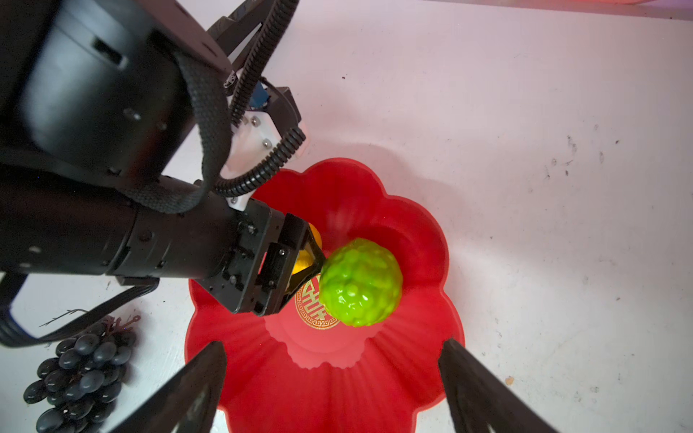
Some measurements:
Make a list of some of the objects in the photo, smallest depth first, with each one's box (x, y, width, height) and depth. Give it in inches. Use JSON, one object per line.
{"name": "green bumpy fruit", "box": [319, 238, 84, 89], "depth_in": 7.6}
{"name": "yellow fruit", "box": [292, 223, 30, 52], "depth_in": 8.3}
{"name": "black grape bunch", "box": [23, 316, 116, 117], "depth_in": 9.5}
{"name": "red plastic bowl", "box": [185, 159, 279, 274], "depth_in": 9.8}

